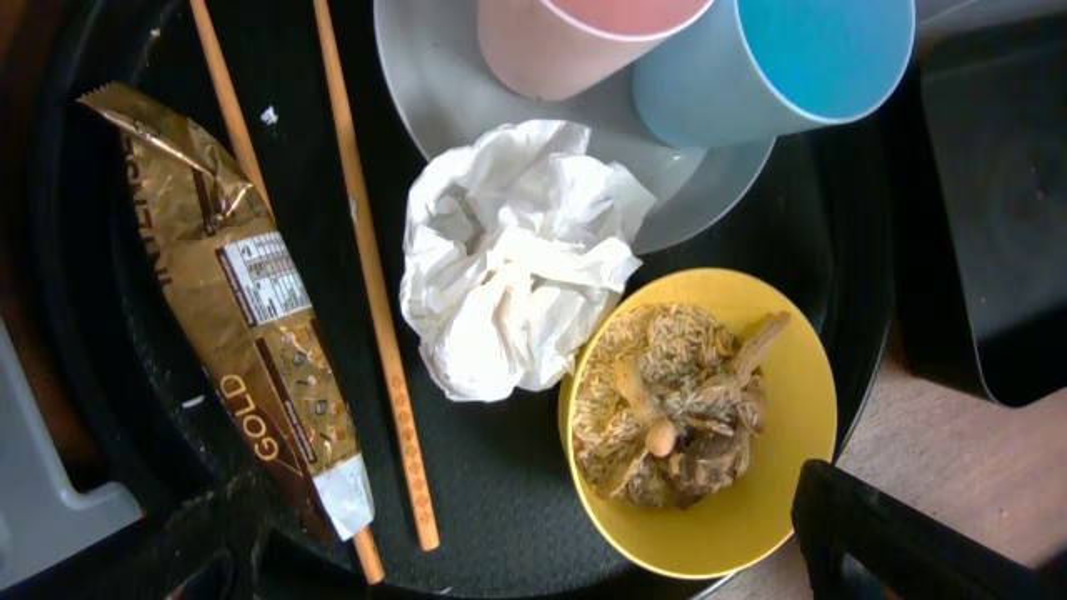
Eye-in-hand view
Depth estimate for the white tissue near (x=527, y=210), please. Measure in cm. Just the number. 18
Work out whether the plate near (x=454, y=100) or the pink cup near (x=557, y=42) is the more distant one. plate
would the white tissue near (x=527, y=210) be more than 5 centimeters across yes
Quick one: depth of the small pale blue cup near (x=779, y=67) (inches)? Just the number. 8
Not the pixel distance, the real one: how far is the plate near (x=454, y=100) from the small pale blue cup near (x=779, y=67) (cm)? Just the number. 13
